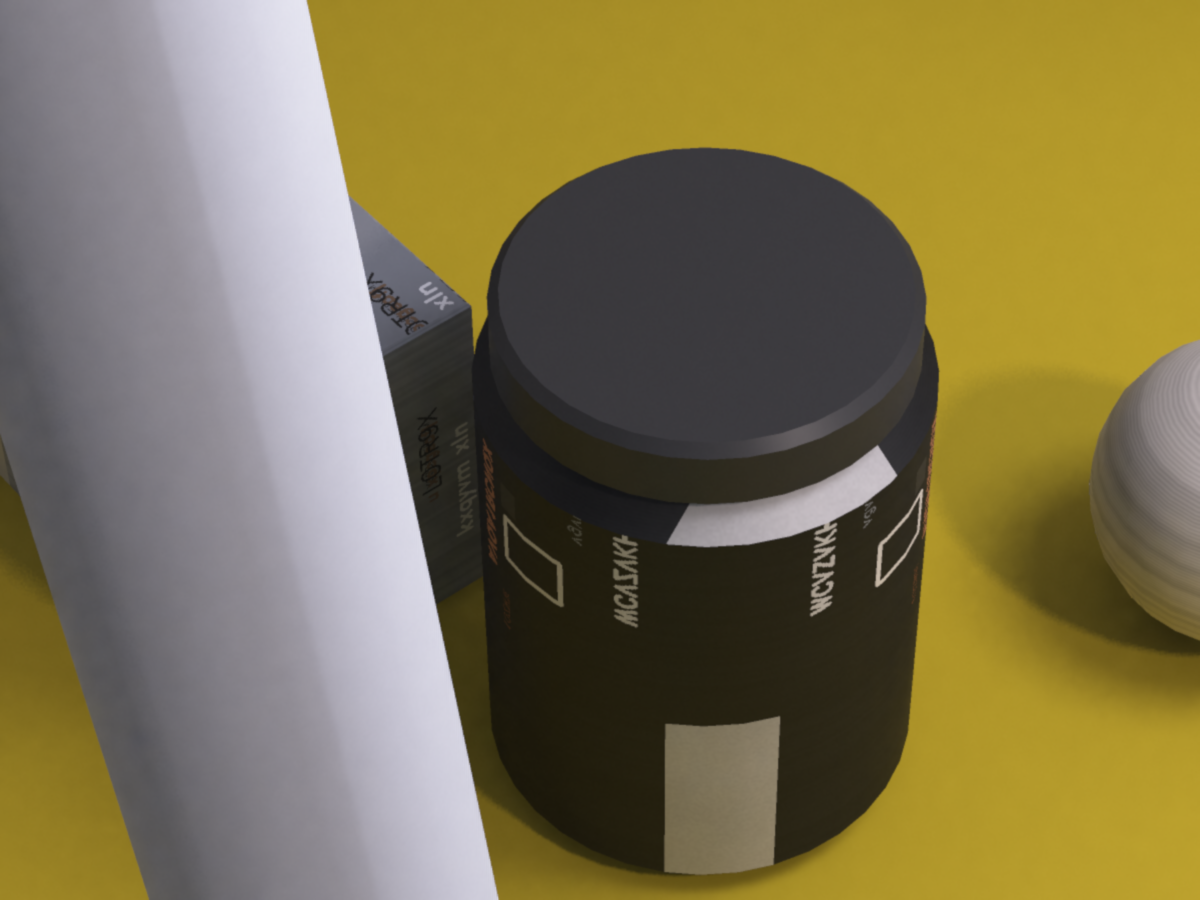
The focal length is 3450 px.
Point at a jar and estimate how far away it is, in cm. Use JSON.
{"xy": [703, 505], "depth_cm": 57.5}
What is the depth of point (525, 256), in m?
0.594
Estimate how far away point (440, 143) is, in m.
0.790
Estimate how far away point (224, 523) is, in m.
0.343
